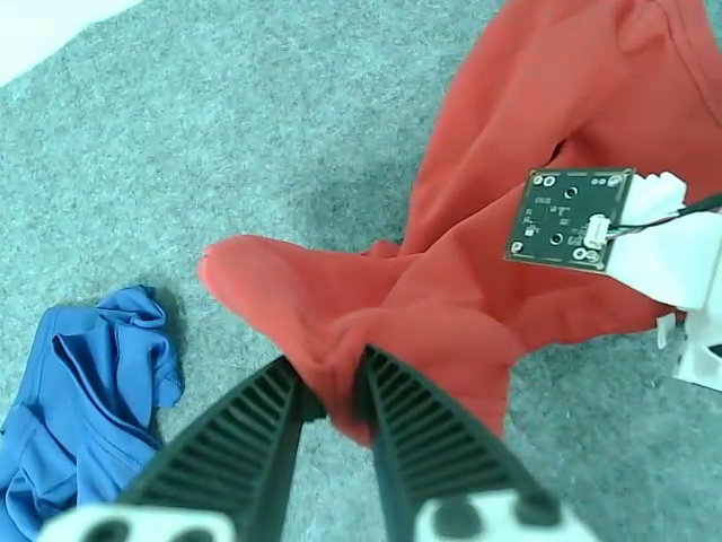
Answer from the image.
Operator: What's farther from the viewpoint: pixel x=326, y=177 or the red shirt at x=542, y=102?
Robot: pixel x=326, y=177
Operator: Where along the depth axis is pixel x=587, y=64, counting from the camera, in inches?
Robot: Close to 9.6in.
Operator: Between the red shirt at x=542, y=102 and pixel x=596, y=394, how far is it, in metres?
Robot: About 0.154m, straight-line.
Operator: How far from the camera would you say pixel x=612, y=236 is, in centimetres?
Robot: Pixel x=612, y=236 sits about 16.7cm away.
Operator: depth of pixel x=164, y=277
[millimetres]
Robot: Around 371mm.
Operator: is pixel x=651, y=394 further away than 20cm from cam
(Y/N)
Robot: Y
